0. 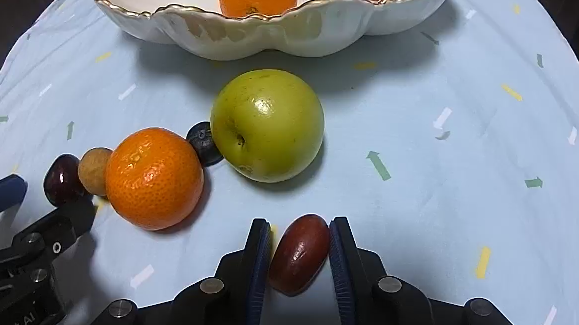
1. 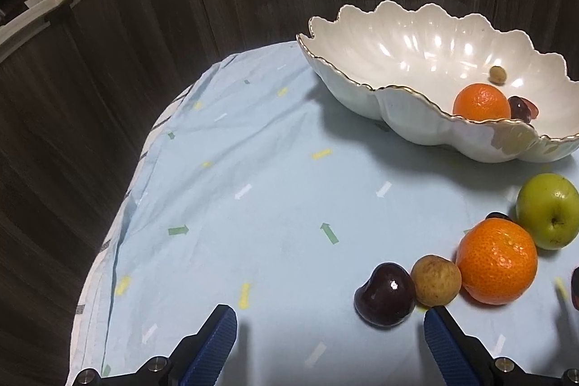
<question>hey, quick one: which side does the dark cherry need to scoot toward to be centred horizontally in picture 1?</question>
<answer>left</answer>
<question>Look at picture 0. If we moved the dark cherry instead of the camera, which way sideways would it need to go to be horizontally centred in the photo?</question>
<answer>right</answer>
